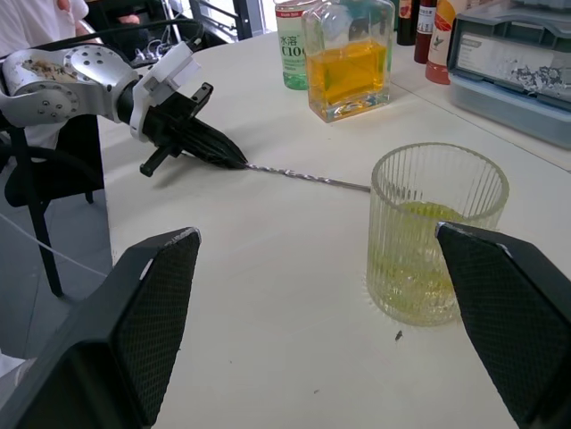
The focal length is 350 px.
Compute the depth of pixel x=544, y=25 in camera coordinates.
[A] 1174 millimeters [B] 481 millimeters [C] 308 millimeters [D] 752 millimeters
C
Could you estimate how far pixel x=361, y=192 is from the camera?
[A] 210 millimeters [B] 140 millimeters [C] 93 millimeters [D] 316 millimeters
D
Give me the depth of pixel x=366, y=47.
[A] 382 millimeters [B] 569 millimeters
A
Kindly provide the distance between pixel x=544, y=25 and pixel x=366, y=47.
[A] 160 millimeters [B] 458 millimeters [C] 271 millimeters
A
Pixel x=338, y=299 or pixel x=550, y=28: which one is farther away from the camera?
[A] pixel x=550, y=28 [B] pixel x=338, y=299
A
